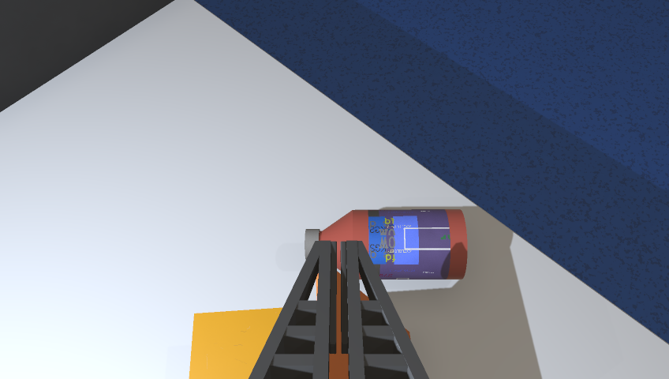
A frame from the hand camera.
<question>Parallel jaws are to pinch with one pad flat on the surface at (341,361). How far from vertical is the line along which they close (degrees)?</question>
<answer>69°</answer>
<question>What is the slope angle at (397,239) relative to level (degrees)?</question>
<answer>18°</answer>
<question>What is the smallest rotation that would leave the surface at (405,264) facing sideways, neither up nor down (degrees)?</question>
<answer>30°</answer>
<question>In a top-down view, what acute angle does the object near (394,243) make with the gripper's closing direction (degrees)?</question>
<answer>1°</answer>
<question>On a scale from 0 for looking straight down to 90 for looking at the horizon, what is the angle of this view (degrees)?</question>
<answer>31°</answer>
